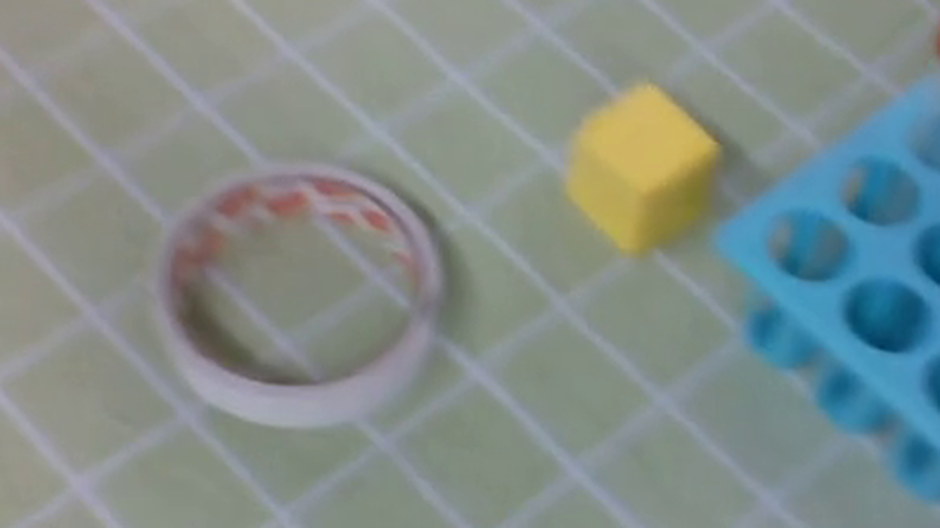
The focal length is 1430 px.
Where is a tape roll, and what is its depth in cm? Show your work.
Location: (252, 200)
Edges: (160, 265), (435, 326)
Span in pixels = √((435 − 160)² + (326 − 265)²) = 282 px
Actual span ≈ 8.9 cm
Depth = focal length × actual span ÷ span in pixels = 1430 × 8.9 ÷ 282 = 45.1 cm
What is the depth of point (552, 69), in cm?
51.5
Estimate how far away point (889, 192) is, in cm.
46.1
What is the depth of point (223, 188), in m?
0.47
